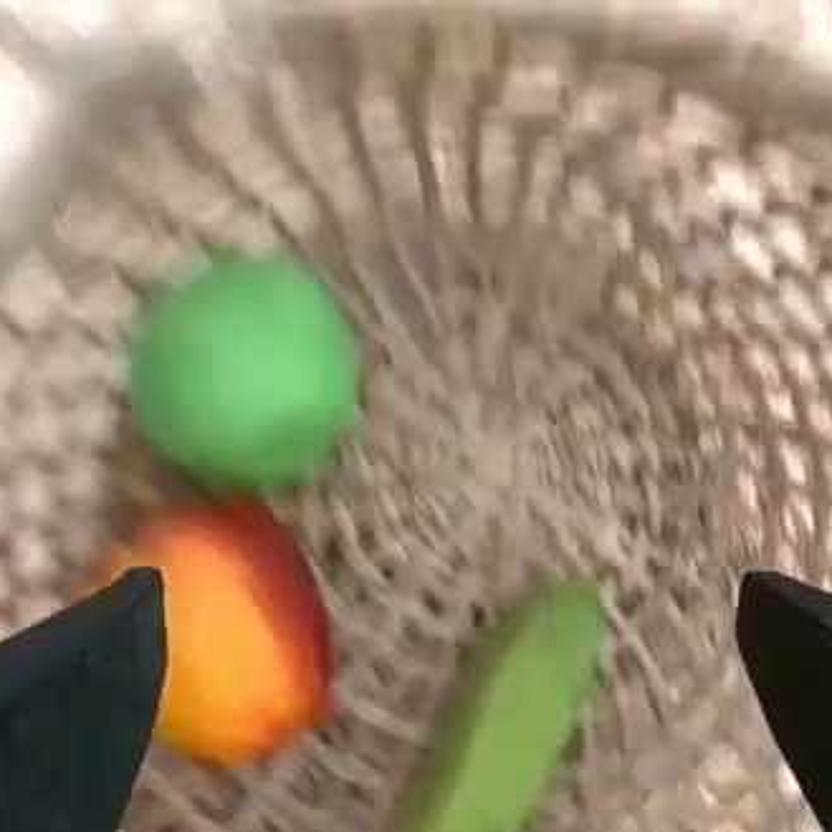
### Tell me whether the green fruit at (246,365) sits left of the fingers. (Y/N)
Y

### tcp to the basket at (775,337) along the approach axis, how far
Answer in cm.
about 21.7 cm

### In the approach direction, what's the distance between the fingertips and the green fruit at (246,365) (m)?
about 0.159 m

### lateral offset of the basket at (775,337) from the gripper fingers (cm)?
right by 13.8 cm

